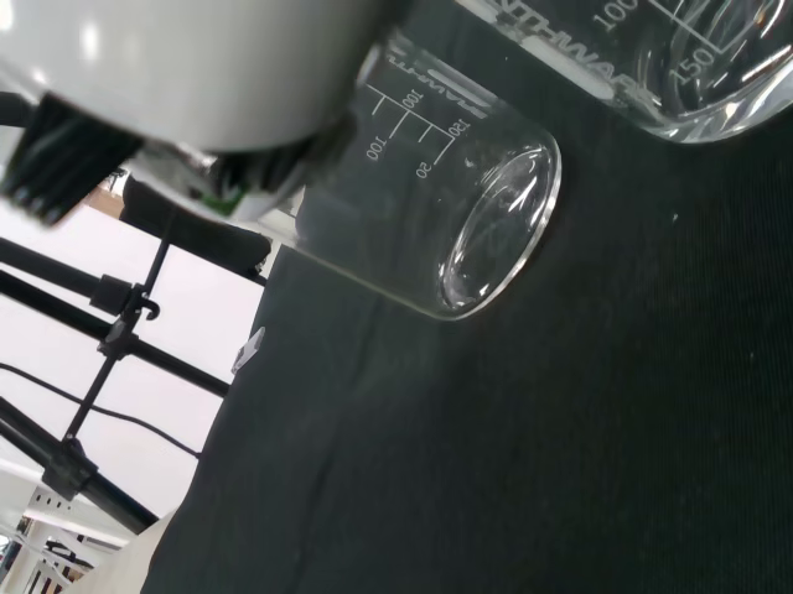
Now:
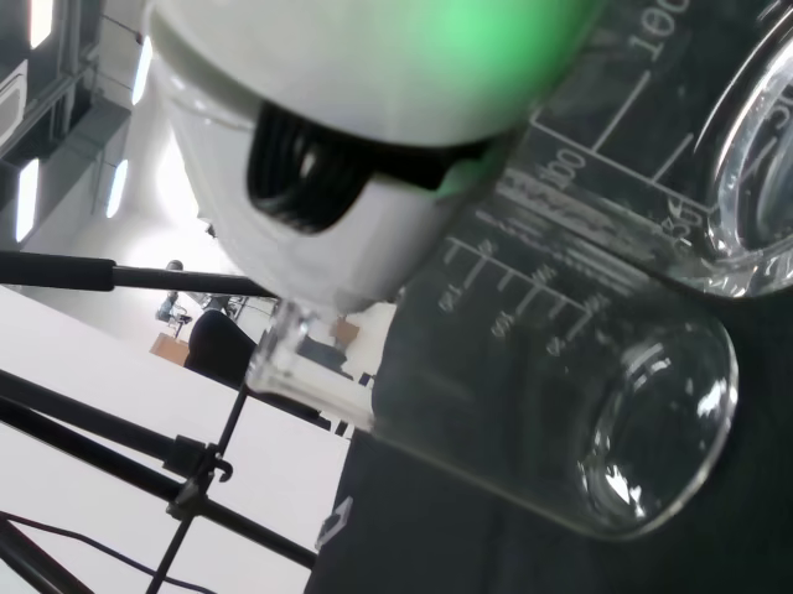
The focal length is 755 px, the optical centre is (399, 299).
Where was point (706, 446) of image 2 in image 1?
[527, 239]
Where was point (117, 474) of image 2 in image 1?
[45, 313]
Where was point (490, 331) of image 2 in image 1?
[366, 154]
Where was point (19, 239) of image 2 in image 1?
out of view
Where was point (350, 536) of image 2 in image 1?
[263, 356]
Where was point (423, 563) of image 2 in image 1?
[318, 365]
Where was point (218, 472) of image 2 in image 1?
[145, 310]
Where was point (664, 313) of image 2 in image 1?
[513, 134]
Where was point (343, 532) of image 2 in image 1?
[256, 356]
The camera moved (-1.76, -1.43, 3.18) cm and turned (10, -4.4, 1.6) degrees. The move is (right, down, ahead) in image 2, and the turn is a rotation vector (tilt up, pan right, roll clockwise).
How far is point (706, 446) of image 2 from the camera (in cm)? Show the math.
Same point in image 1: (527, 239)
Lens distortion: small
Without the rotation = (527, 239) rotated by (-10, 4.4, -1.6) degrees = (588, 367)
Disparity in x = 588 - 706 = -118 px
Pixels from centre = 588 - 399 = 189 px
Depth = (focal length * move right - pixels from centre * move ahead) / disparity = (755 * (-1.76) - 189 * 3.18) / (-118) = (-1328.8 - 601.02) / (-118) = -1929.82 / (-118) = 16.4 cm
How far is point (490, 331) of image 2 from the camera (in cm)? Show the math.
Same point in image 1: (366, 154)
Lens distortion: small
Without the rotation = (366, 154) rotated by (-10, 4.4, -1.6) degrees = (422, 288)
Disparity in x = 422 - 490 = -68 px
Pixels from centre = 422 - 399 = 23 px
Depth = (focal length * move right - pixels from centre * move ahead) / disparity = (755 * (-1.76) - 23 * 3.18) / (-68) = (-1328.8 - 73.14) / (-68) = -1401.94 / (-68) = 20.6 cm
